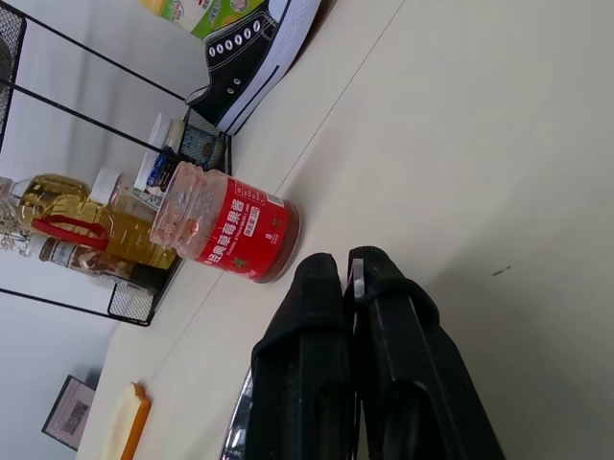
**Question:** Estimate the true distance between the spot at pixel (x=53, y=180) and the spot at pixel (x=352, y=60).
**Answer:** It's about 45.4cm.

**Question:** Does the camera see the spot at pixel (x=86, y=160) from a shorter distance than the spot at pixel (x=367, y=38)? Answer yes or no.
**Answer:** no

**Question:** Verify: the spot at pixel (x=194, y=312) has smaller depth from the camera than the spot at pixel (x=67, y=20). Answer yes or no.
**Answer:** yes

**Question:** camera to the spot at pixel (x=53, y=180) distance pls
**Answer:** It's roughly 51.3cm from the lens.

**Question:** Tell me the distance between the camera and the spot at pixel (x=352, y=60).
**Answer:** Maybe 26.8cm.

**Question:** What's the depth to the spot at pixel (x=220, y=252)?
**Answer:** Around 22.1cm.

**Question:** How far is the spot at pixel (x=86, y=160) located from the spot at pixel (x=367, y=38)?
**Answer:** About 56.3cm apart.

